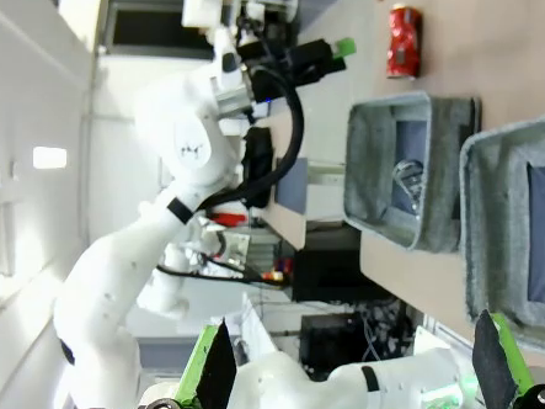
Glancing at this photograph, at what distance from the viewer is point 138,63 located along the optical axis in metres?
5.56

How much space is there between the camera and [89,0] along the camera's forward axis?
4677mm

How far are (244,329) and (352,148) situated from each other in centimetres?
227.2

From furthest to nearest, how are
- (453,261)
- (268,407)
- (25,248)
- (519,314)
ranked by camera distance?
(25,248) > (268,407) > (453,261) > (519,314)

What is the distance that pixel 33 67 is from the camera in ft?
12.41

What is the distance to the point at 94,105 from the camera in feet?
18.46

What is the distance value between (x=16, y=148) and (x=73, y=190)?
2.06m

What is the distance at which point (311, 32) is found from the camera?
14.388 ft

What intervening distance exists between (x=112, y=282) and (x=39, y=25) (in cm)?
399.1

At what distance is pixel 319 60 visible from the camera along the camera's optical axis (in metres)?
0.62

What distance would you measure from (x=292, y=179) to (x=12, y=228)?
260.4cm

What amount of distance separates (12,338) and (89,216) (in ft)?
10.49

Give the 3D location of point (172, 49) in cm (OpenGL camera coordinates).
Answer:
(-133.2, 200.6, -555.6)

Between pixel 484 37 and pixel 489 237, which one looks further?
pixel 484 37

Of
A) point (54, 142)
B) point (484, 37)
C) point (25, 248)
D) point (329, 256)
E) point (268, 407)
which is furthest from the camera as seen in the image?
point (54, 142)

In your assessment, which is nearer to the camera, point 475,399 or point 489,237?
point 489,237

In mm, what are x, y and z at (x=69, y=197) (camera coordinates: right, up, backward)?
(-2543, 90, -5230)

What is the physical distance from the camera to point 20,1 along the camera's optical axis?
3060 mm

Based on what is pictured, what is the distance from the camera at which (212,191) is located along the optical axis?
0.74 meters

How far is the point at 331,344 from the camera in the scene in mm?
2807

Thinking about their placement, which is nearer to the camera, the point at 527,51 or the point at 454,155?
the point at 527,51

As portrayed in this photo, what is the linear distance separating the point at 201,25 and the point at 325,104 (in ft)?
7.49

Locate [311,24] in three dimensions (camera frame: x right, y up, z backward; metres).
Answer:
(0.378, 1.873, -4.397)
